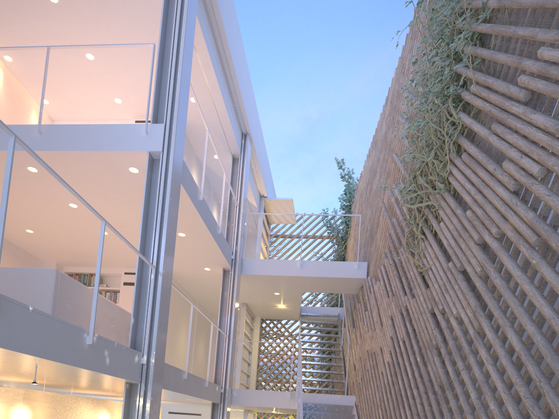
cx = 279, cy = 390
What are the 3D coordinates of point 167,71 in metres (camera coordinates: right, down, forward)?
(-0.67, -1.90, 2.68)

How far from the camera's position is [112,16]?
304 cm

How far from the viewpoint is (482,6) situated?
1836mm

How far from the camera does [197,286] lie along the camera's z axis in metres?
5.05

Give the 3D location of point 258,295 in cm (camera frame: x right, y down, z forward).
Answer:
(-25, -111, 525)

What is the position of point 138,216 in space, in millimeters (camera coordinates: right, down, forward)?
(-1069, -1317, 3404)

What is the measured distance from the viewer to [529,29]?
1478mm

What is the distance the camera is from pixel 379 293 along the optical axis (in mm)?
3540

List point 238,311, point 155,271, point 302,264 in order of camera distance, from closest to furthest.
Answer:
point 155,271
point 302,264
point 238,311

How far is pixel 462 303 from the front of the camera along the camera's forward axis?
73.8 inches

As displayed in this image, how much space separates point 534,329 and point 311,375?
16.4 feet

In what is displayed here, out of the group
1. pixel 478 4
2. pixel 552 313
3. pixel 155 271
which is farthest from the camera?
pixel 155 271

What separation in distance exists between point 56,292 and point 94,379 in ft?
1.63

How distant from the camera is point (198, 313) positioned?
5.73 meters

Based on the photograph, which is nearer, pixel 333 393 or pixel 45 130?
pixel 45 130

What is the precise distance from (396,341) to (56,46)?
2.71 m

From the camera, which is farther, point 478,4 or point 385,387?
point 385,387

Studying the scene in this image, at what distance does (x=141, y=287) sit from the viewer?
2.58m

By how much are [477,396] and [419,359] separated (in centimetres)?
74

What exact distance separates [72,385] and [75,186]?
1350 mm

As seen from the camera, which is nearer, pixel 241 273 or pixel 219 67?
pixel 219 67

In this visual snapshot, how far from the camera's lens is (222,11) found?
3263 millimetres

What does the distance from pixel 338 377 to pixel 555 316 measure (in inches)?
178
